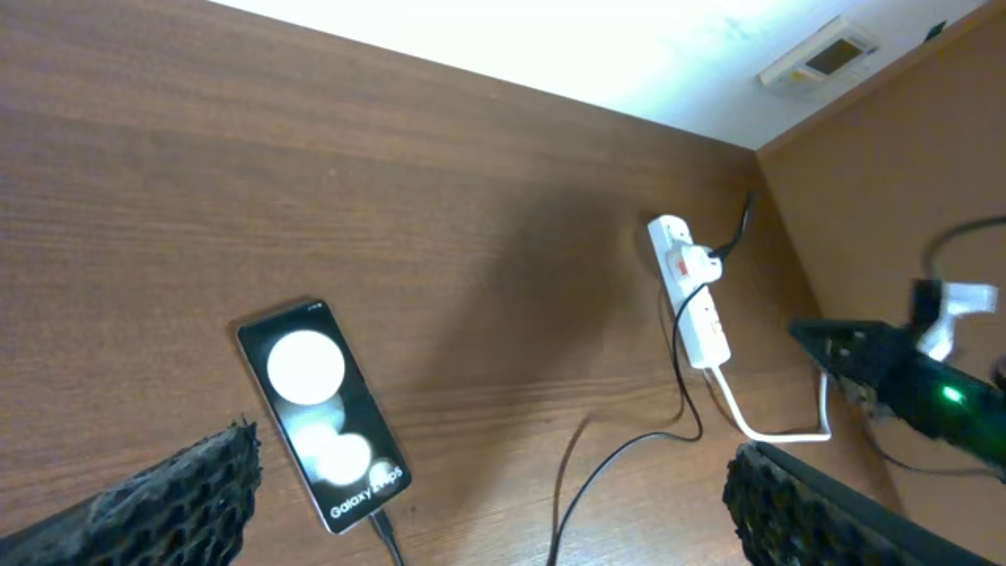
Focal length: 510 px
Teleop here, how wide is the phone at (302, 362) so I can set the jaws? About 6.8 cm.
